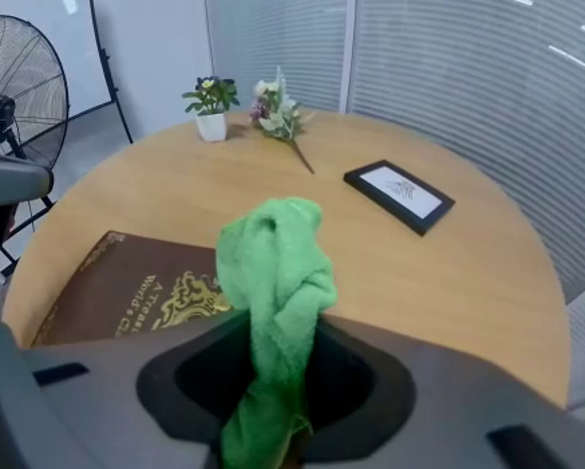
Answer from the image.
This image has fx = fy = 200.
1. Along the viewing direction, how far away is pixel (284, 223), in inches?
~4.1 inches
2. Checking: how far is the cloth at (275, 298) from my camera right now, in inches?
~4.0 inches
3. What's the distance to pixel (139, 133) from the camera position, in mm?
~1086 millimeters
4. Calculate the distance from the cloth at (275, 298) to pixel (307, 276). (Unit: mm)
~20 millimeters
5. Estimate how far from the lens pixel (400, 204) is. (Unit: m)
~0.269 meters
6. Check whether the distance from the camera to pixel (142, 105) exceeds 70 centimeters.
yes
